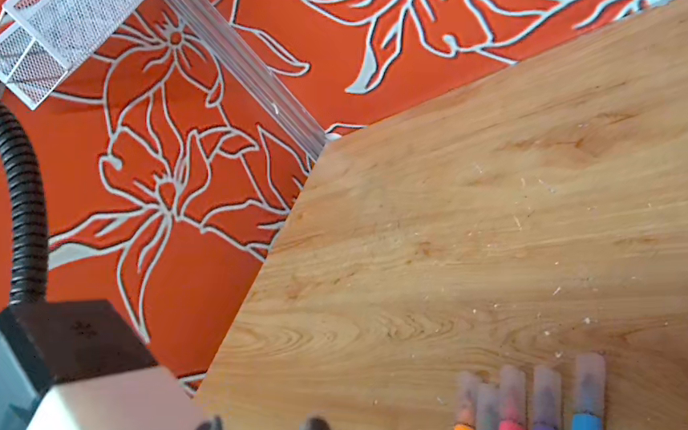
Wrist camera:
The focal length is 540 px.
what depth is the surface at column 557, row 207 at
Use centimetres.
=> 46.6 cm
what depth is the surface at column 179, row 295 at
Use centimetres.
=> 71.7 cm
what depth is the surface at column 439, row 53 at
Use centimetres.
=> 70.8 cm
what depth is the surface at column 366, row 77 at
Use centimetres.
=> 78.5 cm
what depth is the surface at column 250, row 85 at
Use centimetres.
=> 84.7 cm
